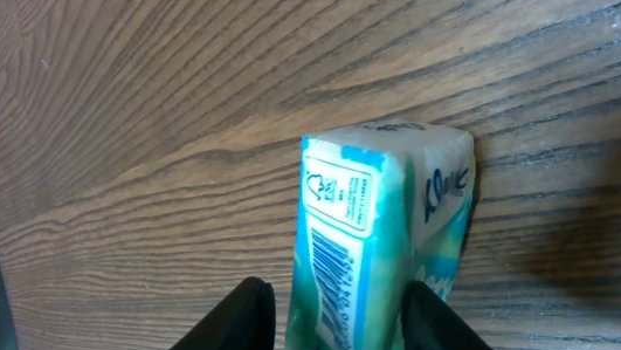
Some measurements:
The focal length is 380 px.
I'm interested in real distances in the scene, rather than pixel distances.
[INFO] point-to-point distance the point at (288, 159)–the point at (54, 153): 221 mm.
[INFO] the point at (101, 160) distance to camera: 242 mm.
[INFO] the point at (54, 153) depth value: 283 mm.
